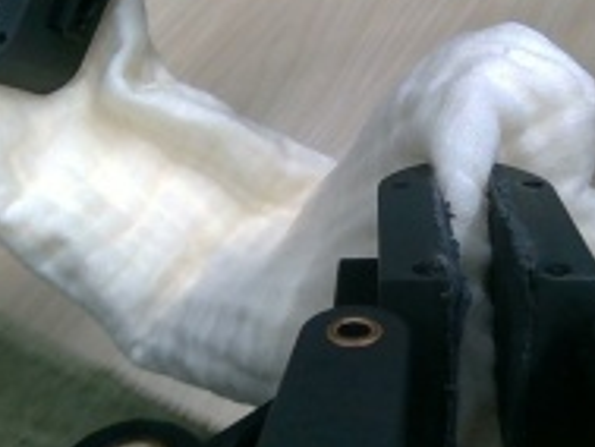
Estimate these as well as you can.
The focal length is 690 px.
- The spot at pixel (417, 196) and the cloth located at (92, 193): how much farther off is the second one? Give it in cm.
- ~9.3 centimeters.
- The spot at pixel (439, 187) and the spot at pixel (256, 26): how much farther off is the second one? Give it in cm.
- ~40.8 centimeters.
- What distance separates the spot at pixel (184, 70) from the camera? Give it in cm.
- ~48.8 centimeters.
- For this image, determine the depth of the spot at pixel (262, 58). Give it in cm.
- ~48.7 centimeters.
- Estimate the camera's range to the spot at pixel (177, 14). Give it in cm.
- ~52.7 centimeters.
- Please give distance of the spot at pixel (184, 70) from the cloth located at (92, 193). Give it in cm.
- ~31.6 centimeters.
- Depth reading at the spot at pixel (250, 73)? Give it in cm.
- ~48.0 centimeters.
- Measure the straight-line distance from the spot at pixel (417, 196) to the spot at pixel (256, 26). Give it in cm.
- ~44.0 centimeters.
